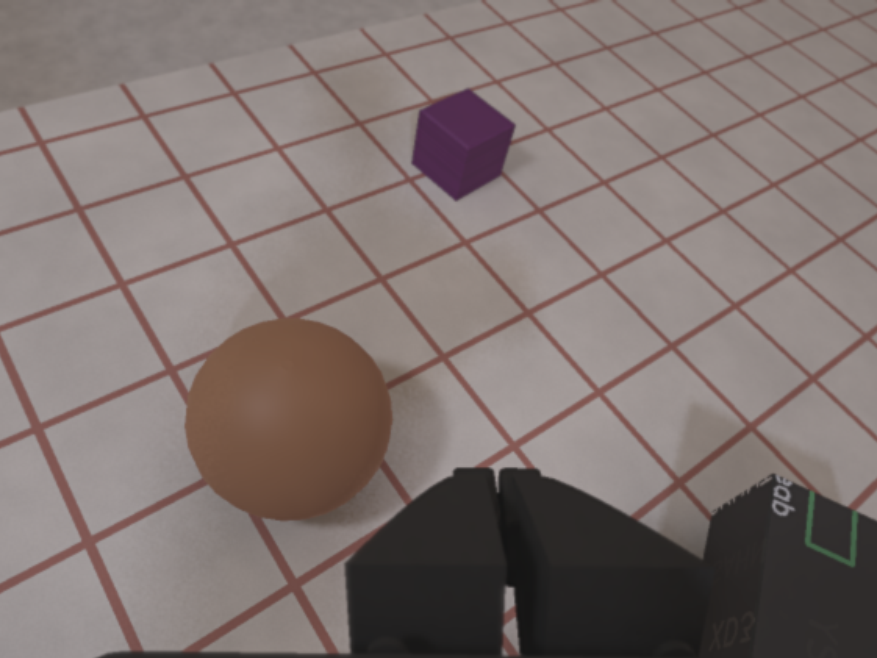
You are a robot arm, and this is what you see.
Operator: How much farther forward along the gripper's pointing direction is the ball than the fingertips? Use a full sentence.
Robot: The forward offset of the ball from the gripper's fingertips along the gripper's pointing direction is 1.8 in.
Operator: Left or right: which way must the jaws travel to line up with the box seen at (815,582)? Use a full sentence.
Robot: The lateral correction needed for the box seen at (815,582) is to the right.
Operator: Tell me the gap between the fingertips and the cube seen at (461,143). Use a full sentence.
Robot: The cube seen at (461,143) is located 8.4 in from the end effector's fingertips.
Operator: In the tool frame, what's the up-or-down component of the offset to the box seen at (815,582) from the tool axis? Use a full sentence.
Robot: The up/down offset of the box seen at (815,582) from the tool axis, in the tool frame, is 2.4 in down.
Operator: Approach-axis distance from fingertips to the box seen at (815,582), please. Use a full sentence.
Robot: Along where the gripper points, the separation between its tips and the box seen at (815,582) is 2.0 in.
